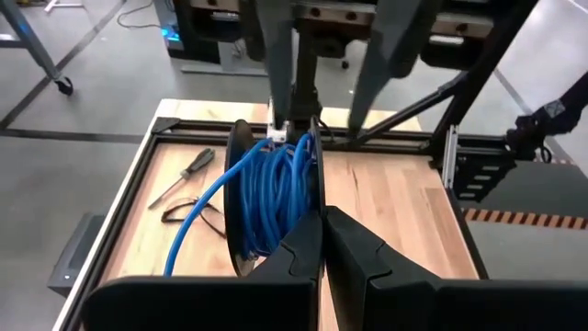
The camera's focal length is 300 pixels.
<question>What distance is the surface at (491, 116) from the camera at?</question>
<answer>Somewhere near 2.27 m.</answer>
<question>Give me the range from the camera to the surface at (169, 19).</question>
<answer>It's about 2.26 m away.</answer>
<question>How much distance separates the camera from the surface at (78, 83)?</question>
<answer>It's 2.18 m away.</answer>
